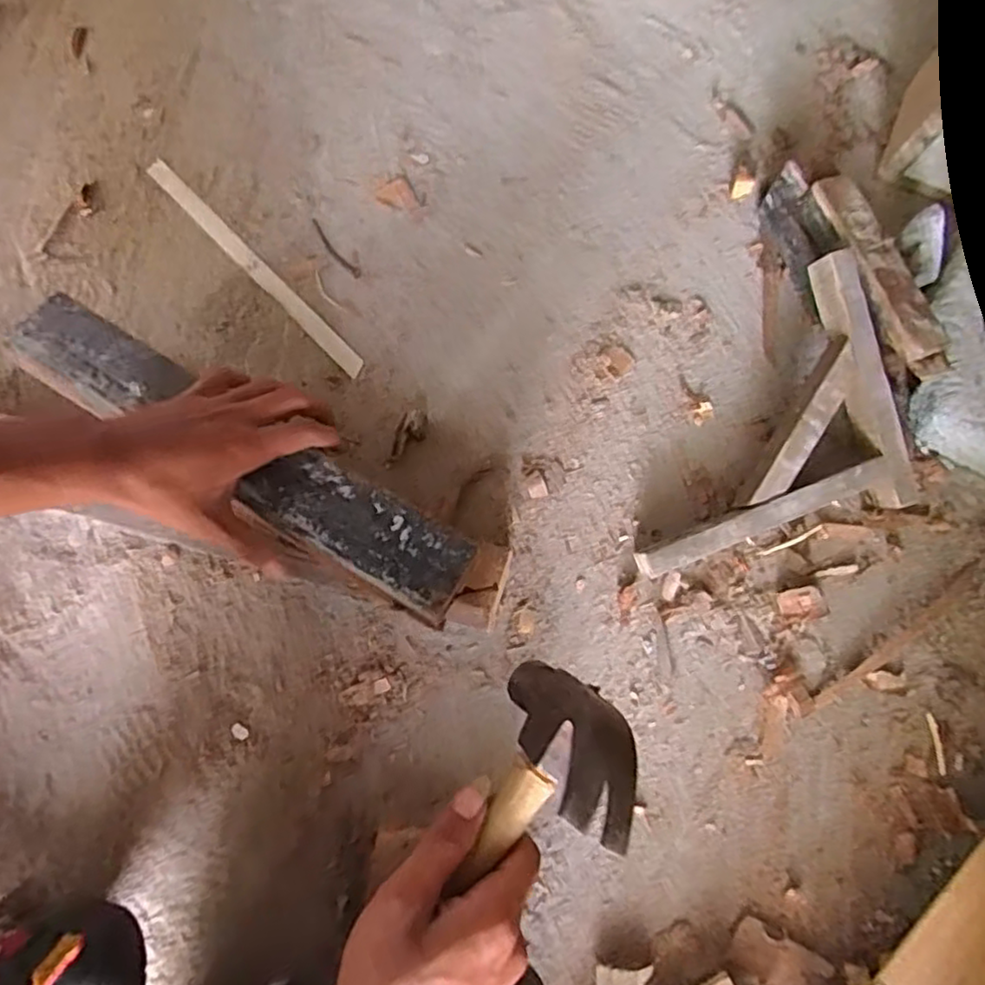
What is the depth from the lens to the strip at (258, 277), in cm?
58.1
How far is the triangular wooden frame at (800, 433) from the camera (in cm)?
51.6
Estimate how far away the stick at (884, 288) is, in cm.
51.0
